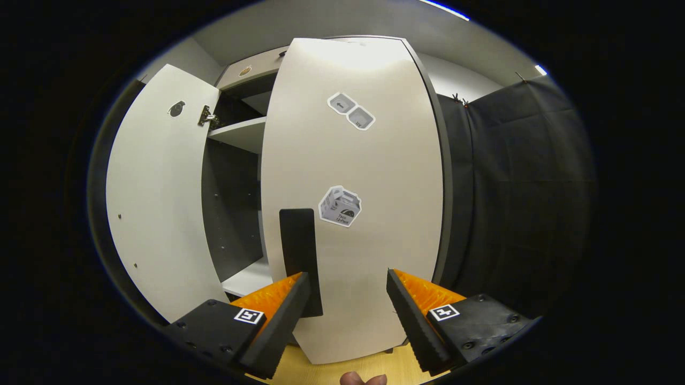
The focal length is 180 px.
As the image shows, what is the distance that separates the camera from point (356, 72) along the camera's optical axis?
223 millimetres

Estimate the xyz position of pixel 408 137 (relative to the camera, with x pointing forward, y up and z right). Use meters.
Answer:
(0.229, 0.099, 0.097)

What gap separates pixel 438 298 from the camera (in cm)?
7.8

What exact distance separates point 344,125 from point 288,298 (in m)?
0.237

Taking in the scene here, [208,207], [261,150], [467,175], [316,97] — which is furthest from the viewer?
[467,175]

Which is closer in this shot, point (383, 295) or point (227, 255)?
point (383, 295)

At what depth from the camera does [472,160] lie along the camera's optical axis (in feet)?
2.722

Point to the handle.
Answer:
(300, 256)

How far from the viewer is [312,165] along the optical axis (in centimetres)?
22.4

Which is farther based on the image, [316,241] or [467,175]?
[467,175]

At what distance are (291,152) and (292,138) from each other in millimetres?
23

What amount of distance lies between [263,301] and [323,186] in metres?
0.172

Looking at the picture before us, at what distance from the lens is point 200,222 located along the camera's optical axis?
281 millimetres

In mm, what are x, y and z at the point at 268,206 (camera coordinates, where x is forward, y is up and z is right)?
(220, -16, -103)

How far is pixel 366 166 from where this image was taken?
22.8 centimetres

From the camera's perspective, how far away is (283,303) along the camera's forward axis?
0.087 m

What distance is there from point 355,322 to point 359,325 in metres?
0.016

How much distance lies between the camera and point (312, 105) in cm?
22.1
